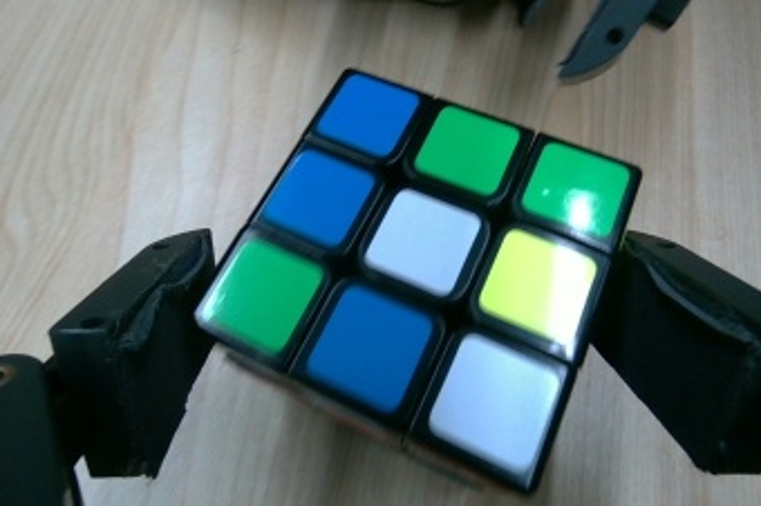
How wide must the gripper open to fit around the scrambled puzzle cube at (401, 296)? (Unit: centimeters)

I'd put it at 5.1cm.

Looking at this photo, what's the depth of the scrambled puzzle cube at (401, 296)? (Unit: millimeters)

Depth: 67mm.

